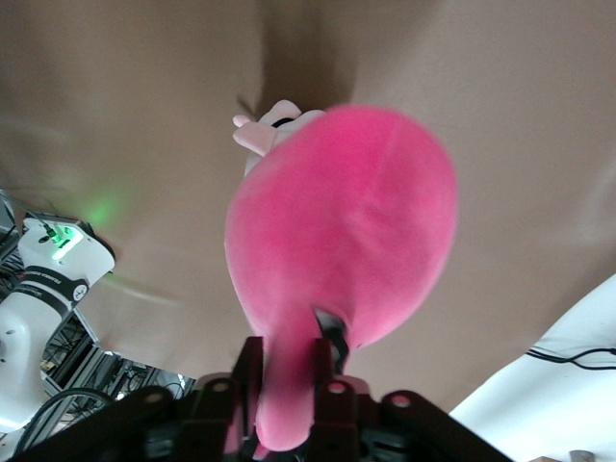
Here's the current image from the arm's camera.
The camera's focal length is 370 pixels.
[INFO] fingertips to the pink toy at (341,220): 2.9 in
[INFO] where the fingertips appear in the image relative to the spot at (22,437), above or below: above
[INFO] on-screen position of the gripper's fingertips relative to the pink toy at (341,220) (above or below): below
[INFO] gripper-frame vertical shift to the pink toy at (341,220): 2.7 in up
